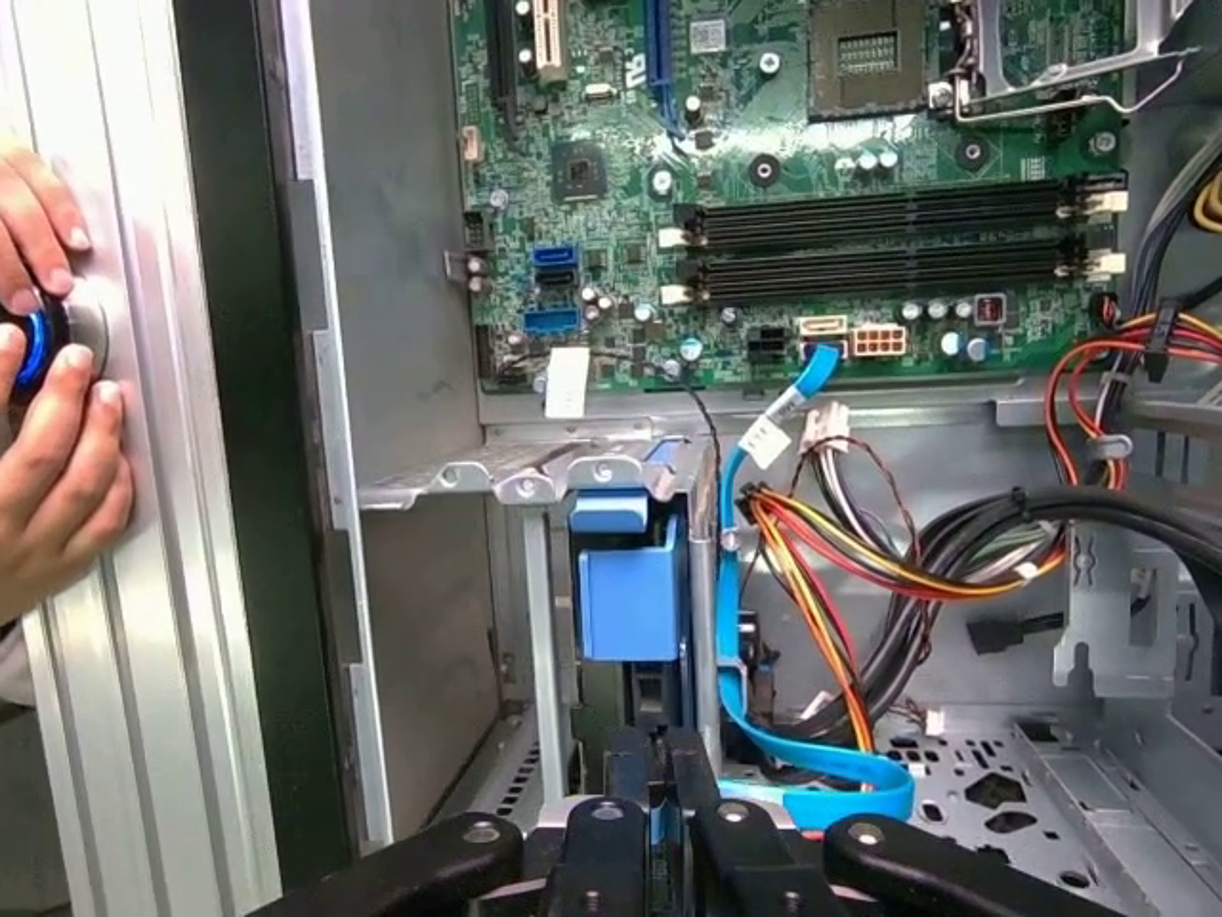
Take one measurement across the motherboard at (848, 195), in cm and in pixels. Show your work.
Physical size ≈ 24.3 cm
Opposite edges: (464, 195), (1123, 195)
Size in pixels = 1123 - 464 = 659 px
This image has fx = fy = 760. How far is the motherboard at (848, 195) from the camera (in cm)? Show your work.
Depth = focal length · physical size / size in pixels = 760 · 24.3 / 659 = 28.0 cm
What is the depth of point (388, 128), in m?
0.253
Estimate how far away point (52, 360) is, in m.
0.346
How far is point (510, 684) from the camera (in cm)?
35.2
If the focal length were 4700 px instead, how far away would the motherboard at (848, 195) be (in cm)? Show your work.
Depth = focal length · physical size / size in pixels = 4700 · 24.3 / 659 = 173.3 cm
